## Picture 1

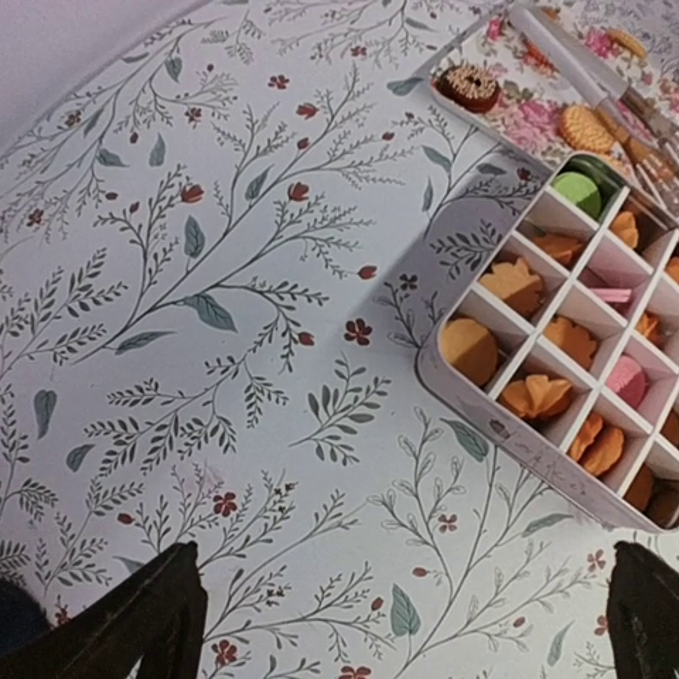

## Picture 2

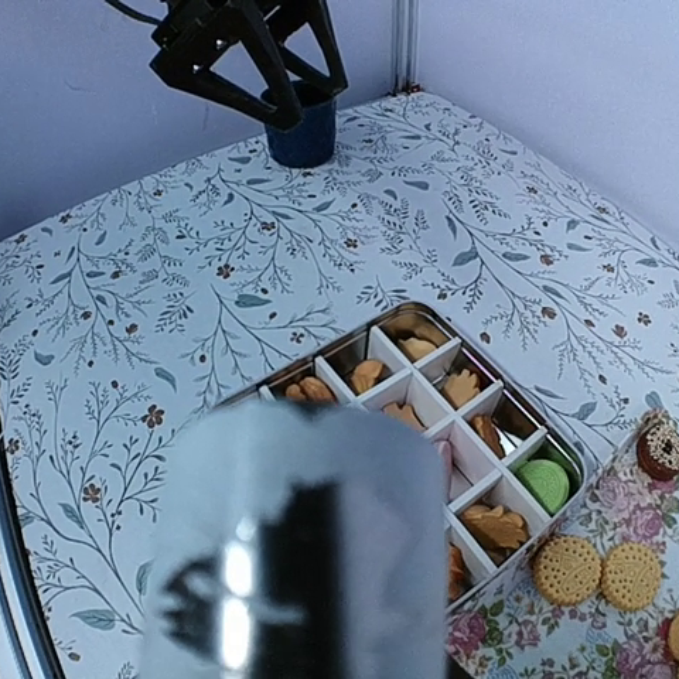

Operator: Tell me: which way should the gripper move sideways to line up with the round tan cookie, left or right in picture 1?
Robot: right
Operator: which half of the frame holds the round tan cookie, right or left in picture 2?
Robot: right
